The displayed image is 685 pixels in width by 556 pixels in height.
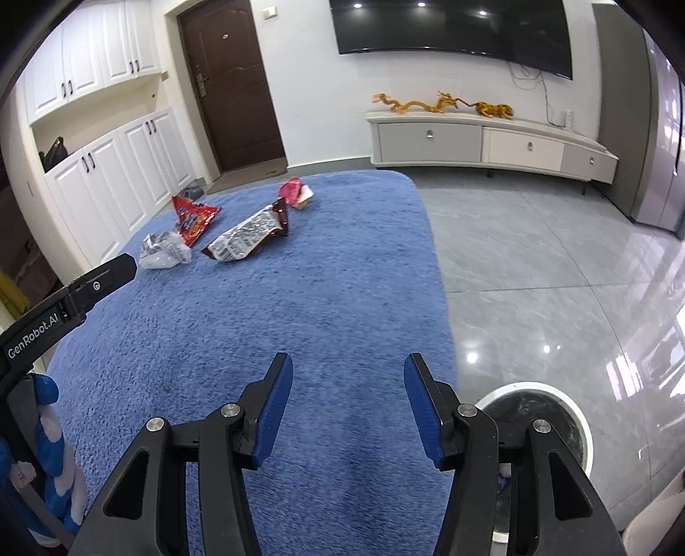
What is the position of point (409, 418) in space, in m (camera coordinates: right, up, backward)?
(0.036, -0.076, -0.141)

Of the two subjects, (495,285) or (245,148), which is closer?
(495,285)

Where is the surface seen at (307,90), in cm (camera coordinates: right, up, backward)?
(-25.4, 124.6, -127.5)

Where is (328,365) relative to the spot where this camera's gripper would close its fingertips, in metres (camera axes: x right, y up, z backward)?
(-0.014, -0.014, -0.046)

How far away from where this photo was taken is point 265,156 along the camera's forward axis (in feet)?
7.128

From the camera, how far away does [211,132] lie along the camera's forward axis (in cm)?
198.7

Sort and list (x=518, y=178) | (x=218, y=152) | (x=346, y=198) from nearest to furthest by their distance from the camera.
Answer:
(x=346, y=198), (x=518, y=178), (x=218, y=152)

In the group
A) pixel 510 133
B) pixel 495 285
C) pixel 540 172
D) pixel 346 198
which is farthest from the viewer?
pixel 540 172

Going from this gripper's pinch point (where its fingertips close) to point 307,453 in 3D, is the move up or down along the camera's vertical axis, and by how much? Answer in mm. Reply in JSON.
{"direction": "down", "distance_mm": 59}

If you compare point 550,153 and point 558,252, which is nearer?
point 558,252

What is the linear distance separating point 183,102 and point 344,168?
1.692 meters

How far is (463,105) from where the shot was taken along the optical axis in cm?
117.1

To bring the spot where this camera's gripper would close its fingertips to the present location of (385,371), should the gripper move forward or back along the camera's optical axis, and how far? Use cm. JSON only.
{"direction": "forward", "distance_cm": 3.6}

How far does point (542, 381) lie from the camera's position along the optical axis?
53.4 centimetres

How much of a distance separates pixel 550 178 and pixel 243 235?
6.774ft

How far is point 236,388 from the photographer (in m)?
0.171

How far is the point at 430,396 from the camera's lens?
8.4 cm

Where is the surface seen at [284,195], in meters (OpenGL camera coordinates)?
(-0.088, 0.132, -0.340)

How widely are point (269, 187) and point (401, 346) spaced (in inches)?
14.42

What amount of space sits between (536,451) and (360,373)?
0.126m

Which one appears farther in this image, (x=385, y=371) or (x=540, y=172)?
(x=540, y=172)

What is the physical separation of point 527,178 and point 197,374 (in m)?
1.963

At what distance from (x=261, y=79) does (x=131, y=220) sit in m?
1.563

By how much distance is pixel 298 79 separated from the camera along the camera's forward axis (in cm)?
121.7

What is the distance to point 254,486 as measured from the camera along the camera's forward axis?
12.0 cm

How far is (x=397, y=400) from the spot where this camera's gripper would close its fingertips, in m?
0.047

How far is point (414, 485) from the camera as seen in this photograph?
11.2 centimetres
